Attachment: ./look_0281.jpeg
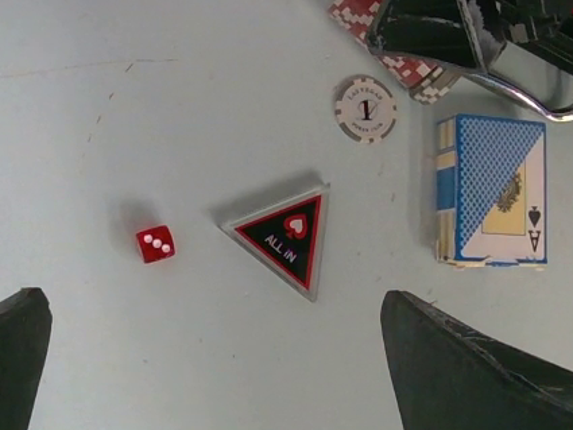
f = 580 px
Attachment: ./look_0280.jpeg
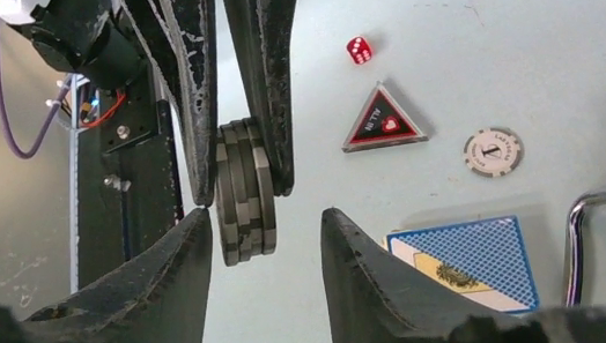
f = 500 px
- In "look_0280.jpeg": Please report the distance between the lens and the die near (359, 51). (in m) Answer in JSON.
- {"estimate_m": 0.450}
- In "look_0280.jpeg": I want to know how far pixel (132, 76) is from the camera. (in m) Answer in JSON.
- {"estimate_m": 0.539}
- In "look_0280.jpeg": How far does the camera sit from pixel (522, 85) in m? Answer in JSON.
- {"estimate_m": 0.402}
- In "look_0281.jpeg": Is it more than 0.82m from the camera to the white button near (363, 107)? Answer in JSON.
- {"estimate": false}
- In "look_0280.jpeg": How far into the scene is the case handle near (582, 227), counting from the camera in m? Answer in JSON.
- {"estimate_m": 0.352}
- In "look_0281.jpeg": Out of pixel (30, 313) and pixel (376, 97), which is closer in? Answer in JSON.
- {"estimate": "pixel (30, 313)"}
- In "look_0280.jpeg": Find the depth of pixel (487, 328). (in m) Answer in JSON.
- {"estimate_m": 0.042}
